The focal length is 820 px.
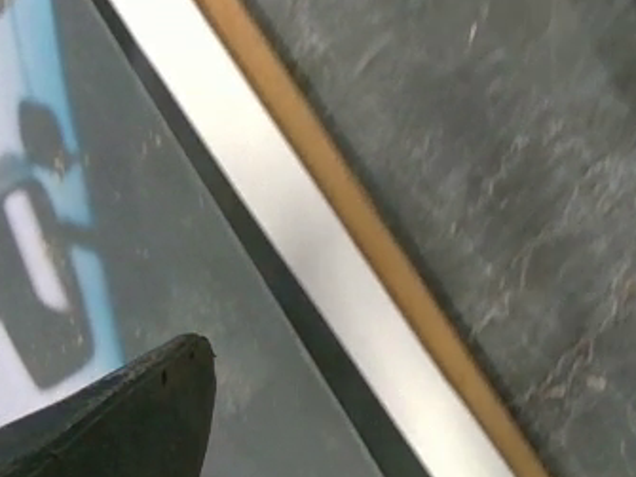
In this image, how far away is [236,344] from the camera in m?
0.190

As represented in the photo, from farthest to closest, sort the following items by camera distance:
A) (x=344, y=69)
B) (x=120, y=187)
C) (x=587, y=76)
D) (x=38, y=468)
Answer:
(x=120, y=187)
(x=344, y=69)
(x=587, y=76)
(x=38, y=468)

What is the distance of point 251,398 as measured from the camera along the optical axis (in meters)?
0.190

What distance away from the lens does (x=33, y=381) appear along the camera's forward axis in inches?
8.73

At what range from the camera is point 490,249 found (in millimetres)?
161

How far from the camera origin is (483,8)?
154mm

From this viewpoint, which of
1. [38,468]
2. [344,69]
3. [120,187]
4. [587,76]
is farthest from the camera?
[120,187]

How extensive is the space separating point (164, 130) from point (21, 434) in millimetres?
96

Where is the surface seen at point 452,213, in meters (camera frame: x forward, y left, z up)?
(0.163, -0.027, 0.005)

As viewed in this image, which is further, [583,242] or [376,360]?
[376,360]

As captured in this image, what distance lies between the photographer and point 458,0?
6.14 inches

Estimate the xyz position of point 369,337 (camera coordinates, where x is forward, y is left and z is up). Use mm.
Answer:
(172, -11, -21)

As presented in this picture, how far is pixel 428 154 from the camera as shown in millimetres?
164

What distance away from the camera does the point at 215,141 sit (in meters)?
0.182

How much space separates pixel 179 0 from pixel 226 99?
23mm

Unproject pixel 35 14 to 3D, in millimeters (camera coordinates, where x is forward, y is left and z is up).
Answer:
(199, 62, 51)

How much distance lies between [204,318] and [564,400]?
0.272ft

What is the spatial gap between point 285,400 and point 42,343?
69 millimetres

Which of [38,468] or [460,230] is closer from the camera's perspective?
[38,468]

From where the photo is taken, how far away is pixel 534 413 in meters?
0.162

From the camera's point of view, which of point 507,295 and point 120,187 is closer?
point 507,295

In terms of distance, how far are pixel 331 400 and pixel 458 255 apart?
0.043 m

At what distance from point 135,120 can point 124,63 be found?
0.041 ft
